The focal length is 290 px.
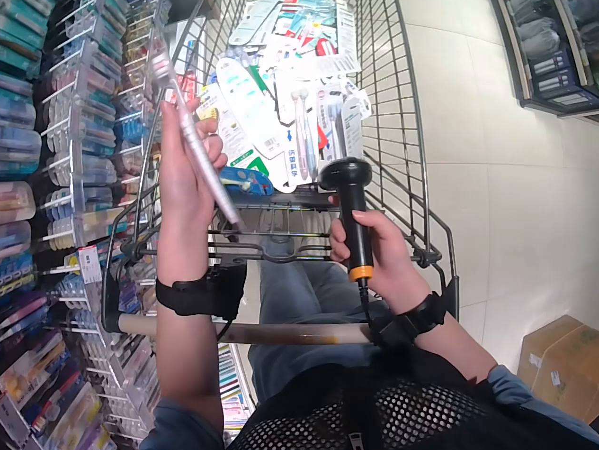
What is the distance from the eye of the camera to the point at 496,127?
126.8 cm

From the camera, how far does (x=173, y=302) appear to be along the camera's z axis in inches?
10.27

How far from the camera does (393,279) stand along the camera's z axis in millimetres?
316

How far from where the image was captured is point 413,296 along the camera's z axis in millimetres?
312

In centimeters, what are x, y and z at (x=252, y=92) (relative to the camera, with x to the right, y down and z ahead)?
(-9.8, -26.3, 53.3)

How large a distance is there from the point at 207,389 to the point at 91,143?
595 mm

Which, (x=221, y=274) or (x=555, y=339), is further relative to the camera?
(x=555, y=339)

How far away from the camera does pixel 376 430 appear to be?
0.616 ft

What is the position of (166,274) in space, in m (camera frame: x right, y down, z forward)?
(-0.130, 0.046, 0.258)

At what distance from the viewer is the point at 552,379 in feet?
3.597

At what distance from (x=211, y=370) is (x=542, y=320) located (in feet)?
7.099

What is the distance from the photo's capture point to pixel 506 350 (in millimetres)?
1462

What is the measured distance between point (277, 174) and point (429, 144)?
112.6 centimetres

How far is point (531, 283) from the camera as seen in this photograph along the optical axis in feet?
4.502

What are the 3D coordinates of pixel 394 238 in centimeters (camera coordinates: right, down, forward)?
(10.4, 1.5, 30.7)

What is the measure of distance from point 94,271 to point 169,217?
0.326 meters

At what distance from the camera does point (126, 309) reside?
609 mm

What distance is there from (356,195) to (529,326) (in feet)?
6.453

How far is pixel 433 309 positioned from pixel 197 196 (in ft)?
0.924
